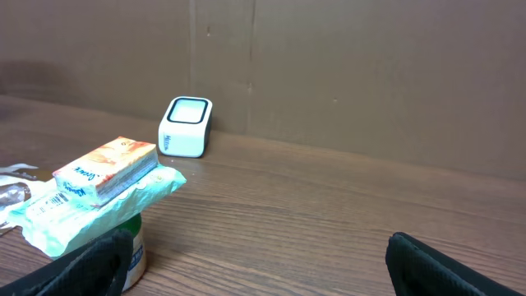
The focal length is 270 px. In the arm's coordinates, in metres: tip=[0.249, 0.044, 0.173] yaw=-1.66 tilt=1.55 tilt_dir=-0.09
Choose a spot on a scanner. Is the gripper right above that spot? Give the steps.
Scanner: pixel (186, 126)
Spot straight below the gripper: below the image
Gap right in the image: about -0.133 m
Gap up in the image: about 0.404 m
Image right, in the arm's axes = (cos(yaw), sin(yaw)) = (cos(-1.66), sin(-1.66)) = (-0.089, -0.996)
Image up, in the arm's axes = (-sin(yaw), cos(yaw)) = (0.996, -0.089)
Move = gap right * image right + gap up * image up = -0.133 * (-0.089, -0.996) + 0.404 * (0.996, -0.089) = (0.414, 0.097) m
Target = tip + move = (0.249, 0.044) + (0.414, 0.097) = (0.663, 0.141) m
Length of the move = sqrt(0.414^2 + 0.097^2) = 0.425 m
Lined up (within 0.02 m)? 0.425 >= 0.02, so no
